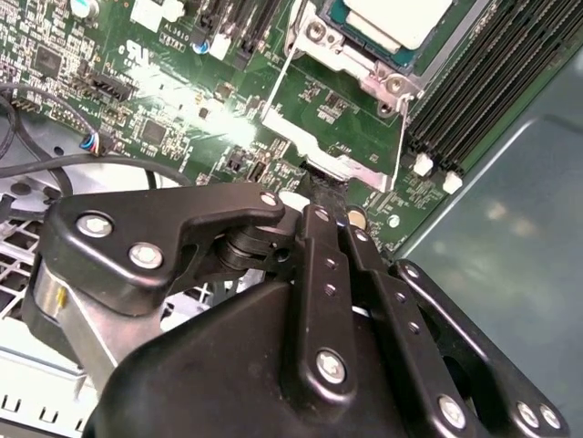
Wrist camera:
**depth from camera for the surface at (270,375)
Answer in centimeters.**
From the viewpoint of this photo, the surface at (270,375) is 6.4 centimeters away.

**How far is the surface at (142,298) from me, looking through this camera? Answer in centimeters.**
Looking through the camera, the surface at (142,298) is about 6.8 centimeters away.

**Along the optical axis, what's the offset from the surface at (421,290) to the surface at (284,151)? Answer in centimeters.**
Compared with the surface at (421,290), the surface at (284,151) is farther from the lens by 8.9 centimeters.

**What is the true 3D distance from the surface at (284,151) to the surface at (527,135)? Answer in centimeters.**
In the real scene, the surface at (284,151) and the surface at (527,135) are separated by 12.4 centimeters, point to point.

